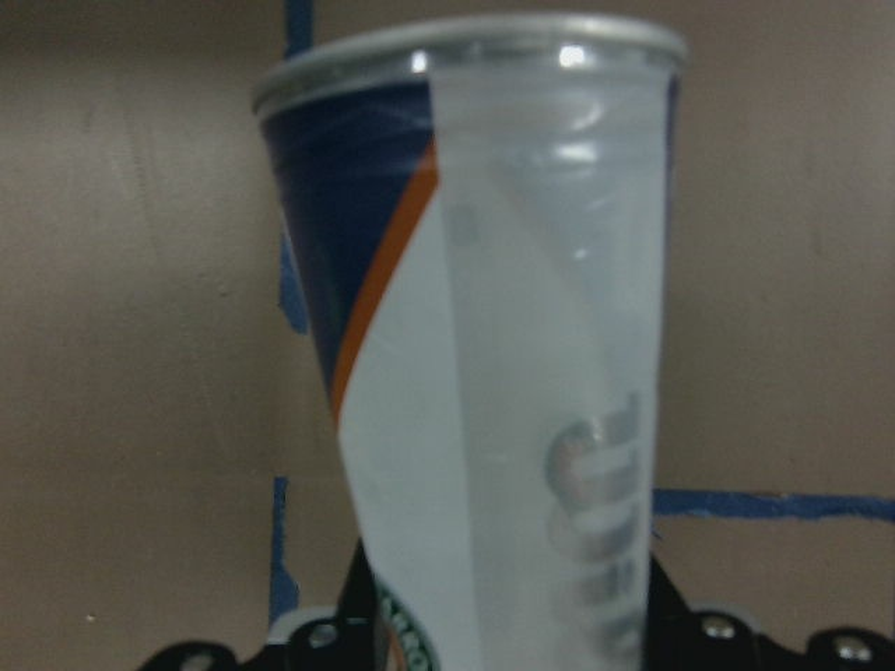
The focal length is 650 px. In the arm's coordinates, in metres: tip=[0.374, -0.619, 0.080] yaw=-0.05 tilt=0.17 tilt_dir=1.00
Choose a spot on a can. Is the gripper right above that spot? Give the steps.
Can: pixel (470, 167)
Spot straight below the gripper: (499, 574)
Gap right in the image ≈ -0.009 m
Gap up in the image ≈ 0.093 m
Image right, in the arm's axes = (cos(yaw), sin(yaw)) = (cos(-0.05), sin(-0.05)) = (0.999, -0.050)
Image up, in the arm's axes = (-sin(yaw), cos(yaw)) = (0.050, 0.999)
Move = gap right × image right + gap up × image up = -0.009 × (0.999, -0.050) + 0.093 × (0.050, 0.999) = (-0.004, 0.093) m
Target = tip + move = (0.374, -0.619) + (-0.004, 0.093) = (0.370, -0.526) m
Distance to move = √((-0.004)² + 0.093²) = 0.093 m
Lined up (within 0.02 m)? 0.093 ≥ 0.02, so no
